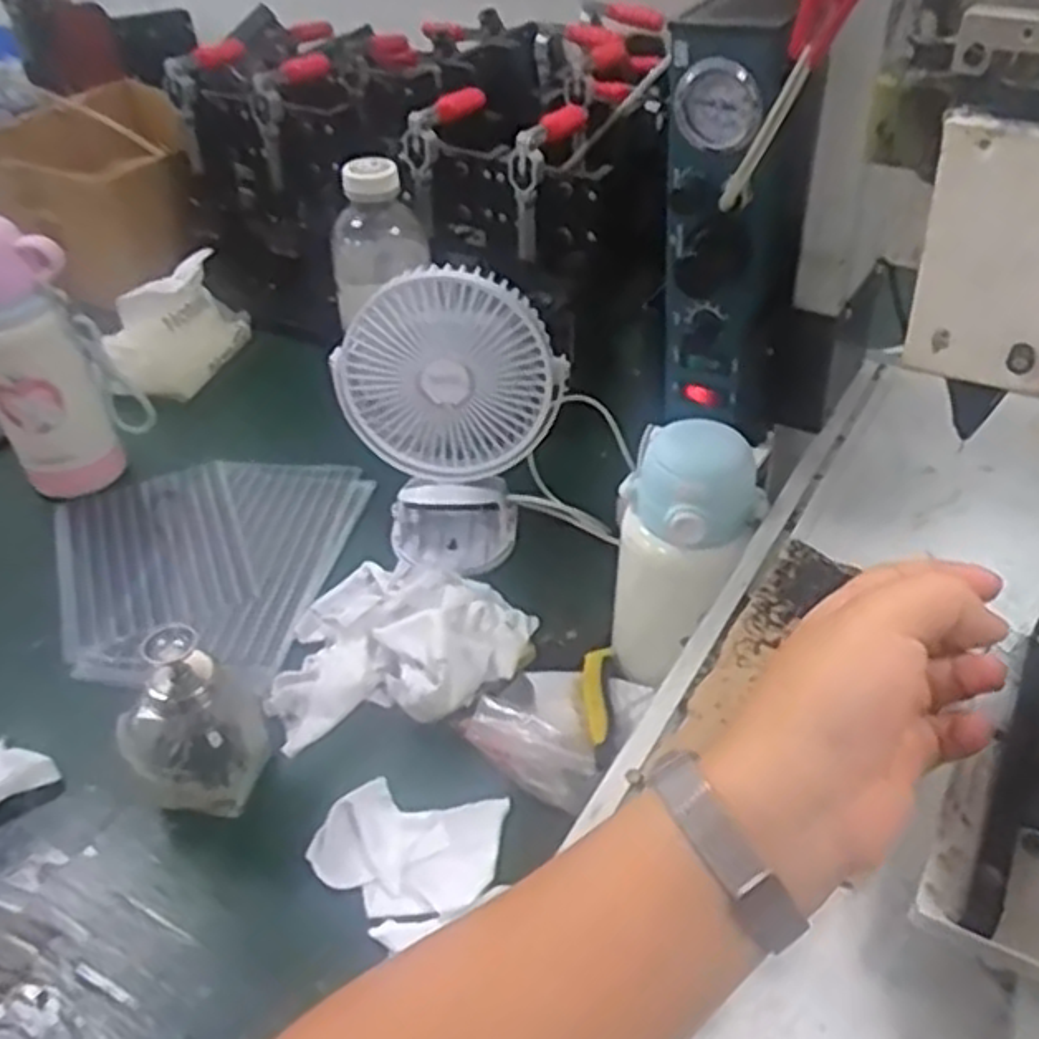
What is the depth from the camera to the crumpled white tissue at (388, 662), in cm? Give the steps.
Opposite edges: (269, 691), (537, 626)
Physical span parallel to the image plane: about 18.1 cm
Apparent span = sqrt((537 - 269)^2 + (691 - 626)^2) = 276 px
Focal length: about 980 px
Depth = focal length * physical span / apparent span = 980 * 18.1 / 276 = 64.3 cm
